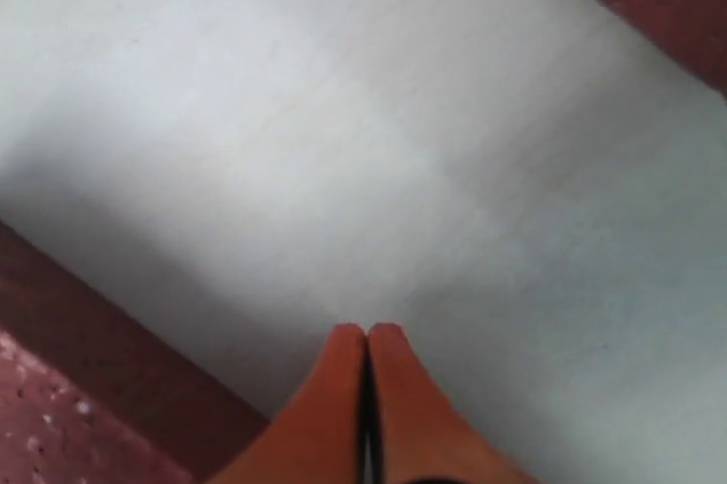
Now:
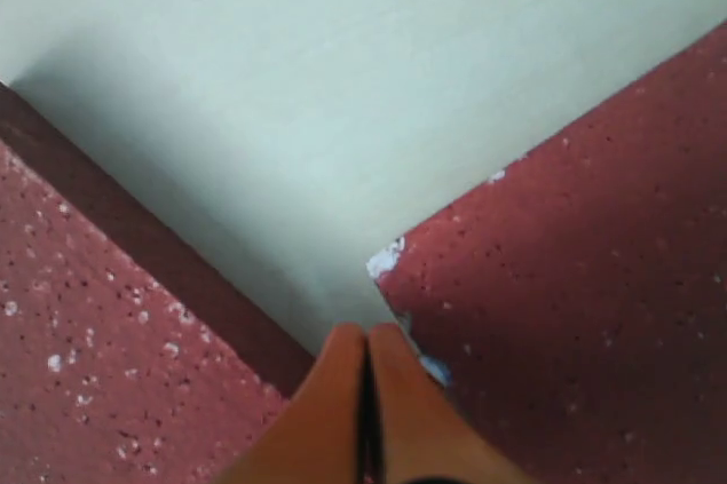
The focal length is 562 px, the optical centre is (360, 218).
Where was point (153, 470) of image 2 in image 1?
out of view
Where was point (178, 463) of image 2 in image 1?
out of view
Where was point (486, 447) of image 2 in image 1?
on the gripper
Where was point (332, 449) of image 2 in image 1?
on the gripper
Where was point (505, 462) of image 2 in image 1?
on the gripper
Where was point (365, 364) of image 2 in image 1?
on the gripper
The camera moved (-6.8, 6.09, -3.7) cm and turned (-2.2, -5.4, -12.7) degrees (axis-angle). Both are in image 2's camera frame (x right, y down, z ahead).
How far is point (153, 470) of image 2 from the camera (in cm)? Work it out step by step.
Same point in image 1: out of view, so can't triangulate
Depth ≈ 16.0 cm
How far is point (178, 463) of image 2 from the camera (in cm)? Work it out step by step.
Same point in image 1: out of view, so can't triangulate
Depth ≈ 15.9 cm
